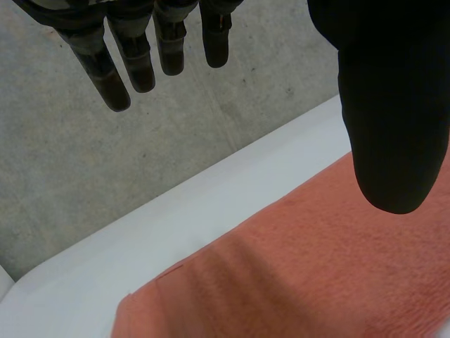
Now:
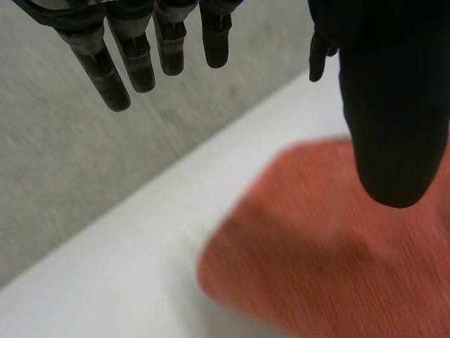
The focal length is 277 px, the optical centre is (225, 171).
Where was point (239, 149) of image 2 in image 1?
[297, 141]
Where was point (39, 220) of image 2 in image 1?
[104, 191]
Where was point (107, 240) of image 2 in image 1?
[167, 211]
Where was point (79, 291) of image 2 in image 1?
[145, 247]
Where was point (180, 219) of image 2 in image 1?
[242, 193]
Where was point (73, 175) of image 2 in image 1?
[138, 154]
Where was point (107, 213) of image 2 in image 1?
[163, 194]
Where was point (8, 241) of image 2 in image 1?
[77, 206]
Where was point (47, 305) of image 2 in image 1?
[114, 257]
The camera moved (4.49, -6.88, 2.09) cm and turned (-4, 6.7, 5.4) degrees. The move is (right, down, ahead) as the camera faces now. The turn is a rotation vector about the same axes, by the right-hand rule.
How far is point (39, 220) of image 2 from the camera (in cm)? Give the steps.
In image 1: (104, 191)
Lens distortion: small
With the camera's turn undone = (104, 191) rotated by (4, -6.7, -5.4) degrees = (66, 186)
Parallax in y = 186 − 220 = -34 px
Pixels from centre = 186 − 171 = 15 px
Depth = (focal length × move down − pixels from centre × move ahead) / parallax = (277 × (-6.88) − 15 × 2.09) / (-34) = (-1905.76 − 31.35) / (-34) = -1937.11 / (-34) = 57.0 cm
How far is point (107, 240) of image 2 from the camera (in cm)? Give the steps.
In image 1: (167, 211)
Lens distortion: small
With the camera's turn undone = (167, 211) rotated by (4, -6.7, -5.4) degrees = (136, 199)
Parallax in y = 199 − 240 = -41 px
Pixels from centre = 199 − 171 = 28 px
Depth = (focal length × move down − pixels from centre × move ahead) / parallax = (277 × (-6.88) − 28 × 2.09) / (-41) = (-1905.76 − 58.52) / (-41) = -1964.28 / (-41) = 47.9 cm
